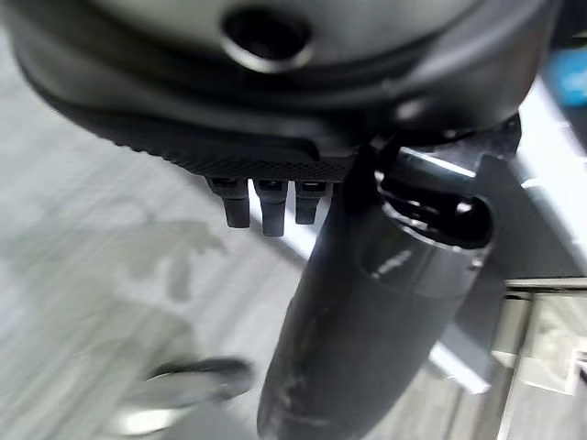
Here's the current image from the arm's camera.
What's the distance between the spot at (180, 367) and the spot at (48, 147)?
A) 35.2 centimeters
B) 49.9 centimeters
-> B) 49.9 centimeters
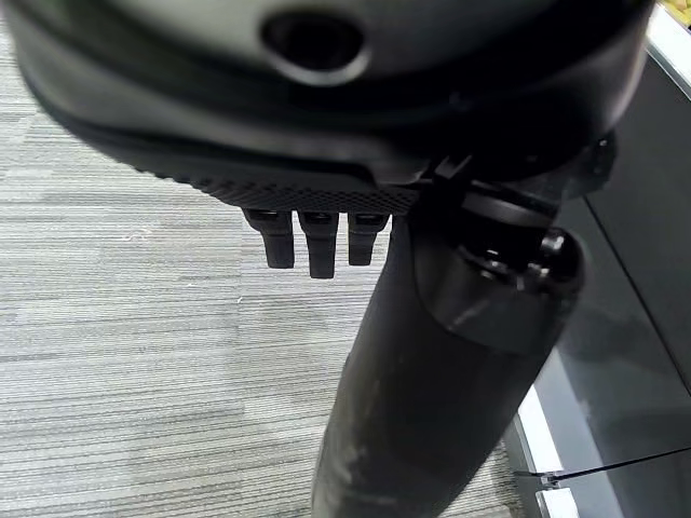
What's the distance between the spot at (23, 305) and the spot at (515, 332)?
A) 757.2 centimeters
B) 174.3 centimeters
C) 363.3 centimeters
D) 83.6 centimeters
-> D) 83.6 centimeters
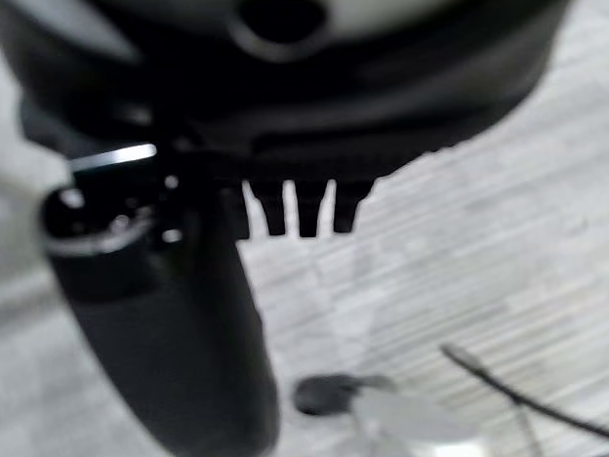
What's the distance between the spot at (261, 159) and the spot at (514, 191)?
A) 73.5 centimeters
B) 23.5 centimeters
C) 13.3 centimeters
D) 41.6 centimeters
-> A) 73.5 centimeters
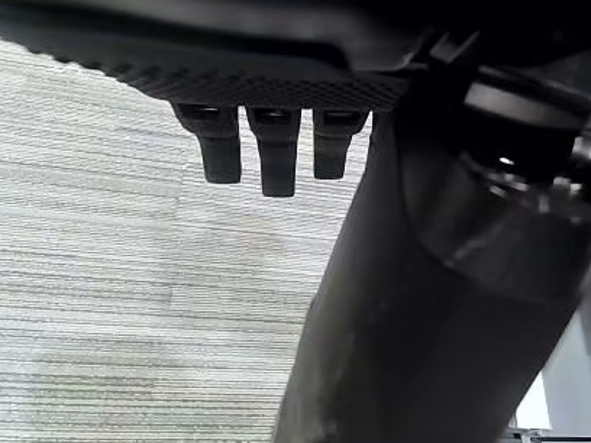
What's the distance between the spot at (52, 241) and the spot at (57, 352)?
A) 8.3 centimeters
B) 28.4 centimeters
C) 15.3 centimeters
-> C) 15.3 centimeters
